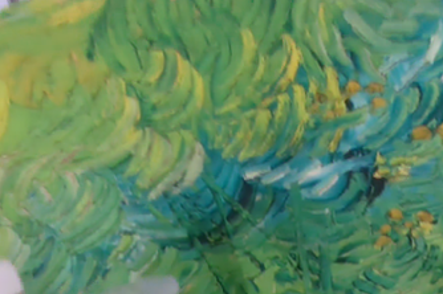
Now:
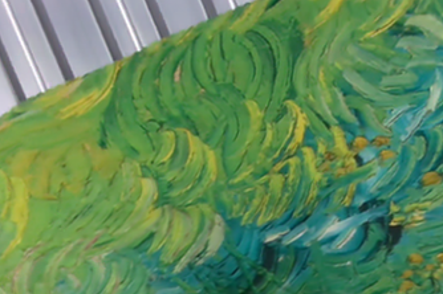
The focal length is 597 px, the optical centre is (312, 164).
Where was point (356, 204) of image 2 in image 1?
[341, 151]
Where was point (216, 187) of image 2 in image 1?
[201, 115]
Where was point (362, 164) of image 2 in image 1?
[352, 110]
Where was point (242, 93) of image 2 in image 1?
[237, 21]
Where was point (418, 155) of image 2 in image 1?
[410, 107]
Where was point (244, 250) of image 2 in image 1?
[222, 184]
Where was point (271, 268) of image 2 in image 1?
[247, 205]
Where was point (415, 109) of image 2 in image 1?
[413, 59]
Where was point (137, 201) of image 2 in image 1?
[118, 120]
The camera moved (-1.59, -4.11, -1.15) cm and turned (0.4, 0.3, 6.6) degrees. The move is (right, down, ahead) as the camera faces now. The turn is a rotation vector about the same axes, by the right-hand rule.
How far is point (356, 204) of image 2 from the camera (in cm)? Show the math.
In image 1: (341, 151)
Lens distortion: small
Without the rotation = (341, 151) rotated by (-0.4, -0.3, -6.6) degrees = (336, 152)
Shift in y = 152 − 204 = -52 px
Pixels from centre = 152 − 164 = -12 px
Depth = (focal length × move down − pixels from centre × move ahead) / shift = (597 × (-4.11) − (-12) × (-1.15)) / (-52) = (-2453.67 − 13.8) / (-52) = -2467.47 / (-52) = 47.5 cm
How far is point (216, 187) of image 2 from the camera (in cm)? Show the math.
In image 1: (201, 115)
Lens distortion: small
Without the rotation = (201, 115) rotated by (-0.4, -0.3, -6.6) degrees = (193, 132)
Shift in y = 132 − 187 = -55 px
Pixels from centre = 132 − 164 = -32 px
Depth = (focal length × move down − pixels from centre × move ahead) / shift = (597 × (-4.11) − (-32) × (-1.15)) / (-55) = (-2453.67 − 36.8) / (-55) = -2490.47 / (-55) = 45.3 cm
